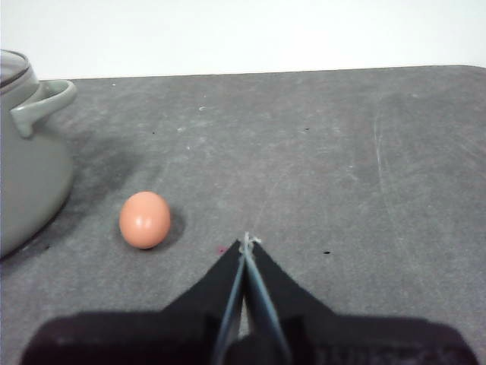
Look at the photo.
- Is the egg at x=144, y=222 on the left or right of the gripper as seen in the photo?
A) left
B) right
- A) left
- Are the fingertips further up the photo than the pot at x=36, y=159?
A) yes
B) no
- B) no
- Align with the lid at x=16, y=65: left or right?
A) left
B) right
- A) left
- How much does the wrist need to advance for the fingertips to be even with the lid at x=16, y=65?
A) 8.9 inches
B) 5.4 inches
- A) 8.9 inches
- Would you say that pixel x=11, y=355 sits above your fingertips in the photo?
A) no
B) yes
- A) no
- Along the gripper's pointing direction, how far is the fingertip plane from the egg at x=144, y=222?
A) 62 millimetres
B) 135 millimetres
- B) 135 millimetres
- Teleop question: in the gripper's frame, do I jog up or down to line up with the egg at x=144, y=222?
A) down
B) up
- A) down
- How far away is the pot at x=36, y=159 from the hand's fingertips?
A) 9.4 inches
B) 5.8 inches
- A) 9.4 inches
